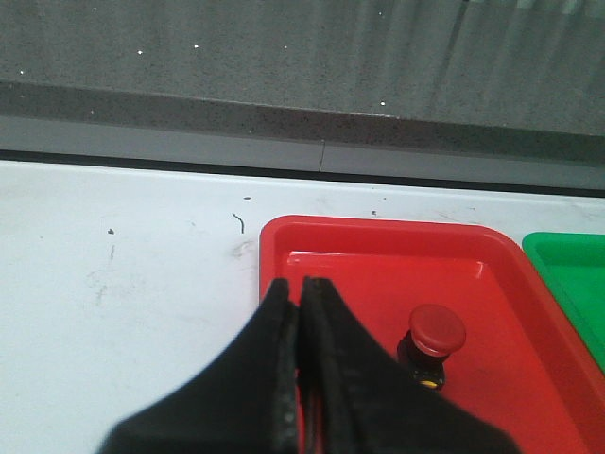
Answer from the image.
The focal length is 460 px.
distance the point at (60, 28) to the point at (501, 288) (cm): 61.7
which nearer the point at (494, 372) or the point at (60, 28): point at (494, 372)
measured depth of the point at (441, 160) (cm): 58.4
the point at (494, 372) → the point at (172, 124) length (cm): 40.3
Euclidean distance the point at (411, 341) to the point at (441, 160) (cm): 31.8
the point at (411, 341) observed depth (cm): 32.2
camera range to the point at (177, 355) (cm): 35.8
